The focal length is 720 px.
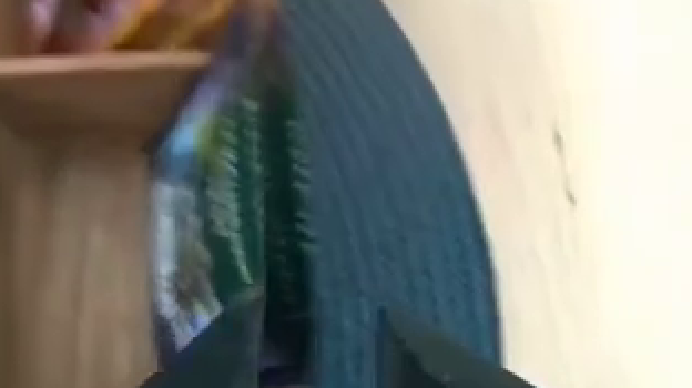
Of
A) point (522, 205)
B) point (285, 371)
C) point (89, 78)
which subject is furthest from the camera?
point (522, 205)

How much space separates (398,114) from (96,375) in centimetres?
11.0

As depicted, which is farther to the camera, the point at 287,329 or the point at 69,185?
the point at 69,185

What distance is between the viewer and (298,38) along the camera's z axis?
0.218 m

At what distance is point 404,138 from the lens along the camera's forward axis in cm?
21.0

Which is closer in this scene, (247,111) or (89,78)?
(247,111)

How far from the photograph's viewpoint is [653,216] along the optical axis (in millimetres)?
212

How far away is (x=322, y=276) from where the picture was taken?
19.4 centimetres

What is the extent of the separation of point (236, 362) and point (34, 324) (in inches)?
4.30

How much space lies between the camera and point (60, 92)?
6.53 inches

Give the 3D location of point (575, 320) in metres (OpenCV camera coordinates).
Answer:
(0.060, 0.034, 0.200)

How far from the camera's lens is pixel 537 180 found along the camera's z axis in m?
0.212

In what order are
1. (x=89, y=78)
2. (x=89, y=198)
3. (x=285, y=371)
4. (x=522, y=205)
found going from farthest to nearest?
(x=522, y=205), (x=89, y=198), (x=89, y=78), (x=285, y=371)

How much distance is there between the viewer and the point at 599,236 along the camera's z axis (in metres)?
0.209

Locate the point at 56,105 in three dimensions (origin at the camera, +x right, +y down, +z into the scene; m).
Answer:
(-0.071, -0.022, 0.171)

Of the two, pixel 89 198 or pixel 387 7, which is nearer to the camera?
pixel 89 198

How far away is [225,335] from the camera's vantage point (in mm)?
92

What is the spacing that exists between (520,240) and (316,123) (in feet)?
0.214

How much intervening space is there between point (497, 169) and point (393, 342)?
4.89 inches

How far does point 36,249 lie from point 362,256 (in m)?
0.087

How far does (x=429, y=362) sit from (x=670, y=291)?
0.463ft

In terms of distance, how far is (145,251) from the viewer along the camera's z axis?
0.598 ft

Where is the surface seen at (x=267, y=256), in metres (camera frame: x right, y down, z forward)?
(-0.015, 0.012, 0.133)
